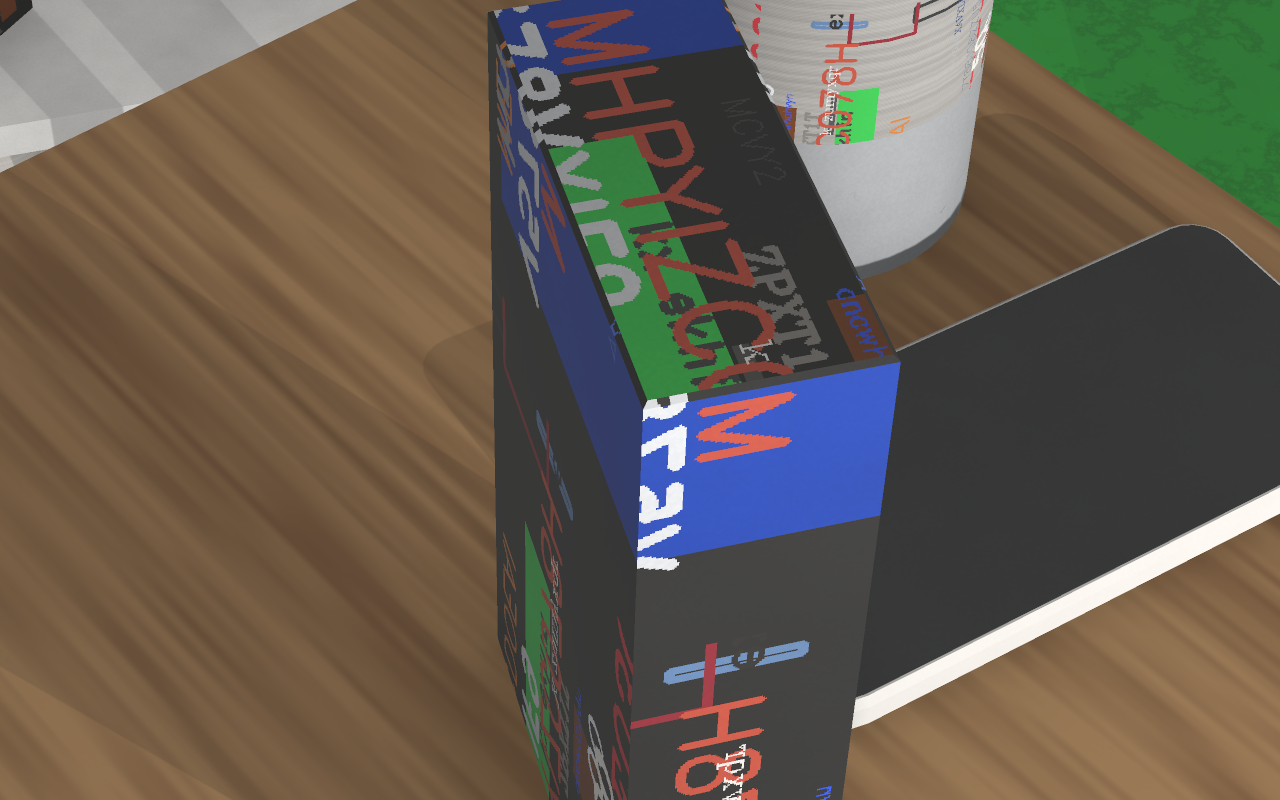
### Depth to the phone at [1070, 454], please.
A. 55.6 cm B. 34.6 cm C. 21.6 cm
A

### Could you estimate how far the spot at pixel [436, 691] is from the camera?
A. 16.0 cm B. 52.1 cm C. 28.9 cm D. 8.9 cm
B

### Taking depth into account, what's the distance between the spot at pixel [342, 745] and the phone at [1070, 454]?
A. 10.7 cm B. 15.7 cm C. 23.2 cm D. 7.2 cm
B

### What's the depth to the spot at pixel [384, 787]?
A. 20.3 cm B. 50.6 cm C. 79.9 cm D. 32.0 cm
B

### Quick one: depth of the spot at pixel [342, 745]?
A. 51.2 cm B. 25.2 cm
A

